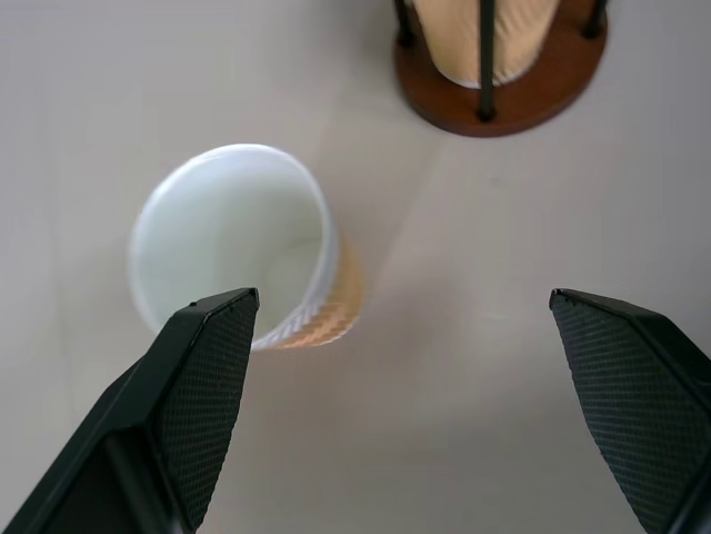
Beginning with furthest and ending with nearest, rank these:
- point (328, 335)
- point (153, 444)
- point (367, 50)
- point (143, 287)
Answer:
1. point (367, 50)
2. point (328, 335)
3. point (143, 287)
4. point (153, 444)

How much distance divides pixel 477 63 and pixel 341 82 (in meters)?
0.077

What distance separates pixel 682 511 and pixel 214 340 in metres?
0.077

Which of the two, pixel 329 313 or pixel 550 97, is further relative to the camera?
pixel 550 97

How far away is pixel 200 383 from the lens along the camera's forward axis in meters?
0.070

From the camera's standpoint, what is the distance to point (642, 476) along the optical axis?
2.79 inches

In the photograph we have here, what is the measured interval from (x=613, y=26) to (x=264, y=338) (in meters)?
0.218

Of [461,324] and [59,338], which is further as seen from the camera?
[59,338]

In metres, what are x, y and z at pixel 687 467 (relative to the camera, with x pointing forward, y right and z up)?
(0.061, 0.047, -0.028)

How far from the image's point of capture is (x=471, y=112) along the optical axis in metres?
0.207

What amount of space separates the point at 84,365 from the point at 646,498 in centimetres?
25.6

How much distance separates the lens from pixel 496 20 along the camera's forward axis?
0.163 meters

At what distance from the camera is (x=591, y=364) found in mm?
87

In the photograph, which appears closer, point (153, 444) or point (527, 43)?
point (153, 444)

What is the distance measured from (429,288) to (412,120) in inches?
3.46

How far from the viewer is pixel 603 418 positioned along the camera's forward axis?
8.2 cm

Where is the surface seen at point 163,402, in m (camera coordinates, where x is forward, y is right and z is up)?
(0.060, -0.027, -0.018)

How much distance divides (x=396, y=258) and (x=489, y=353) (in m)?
0.059

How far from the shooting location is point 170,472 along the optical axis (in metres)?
0.061

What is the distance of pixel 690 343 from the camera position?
0.227 ft

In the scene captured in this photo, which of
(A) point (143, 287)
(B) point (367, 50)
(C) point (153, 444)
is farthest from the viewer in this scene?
(B) point (367, 50)

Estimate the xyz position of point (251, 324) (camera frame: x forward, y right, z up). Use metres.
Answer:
(0.099, -0.024, -0.012)

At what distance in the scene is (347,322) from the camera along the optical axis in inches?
7.44
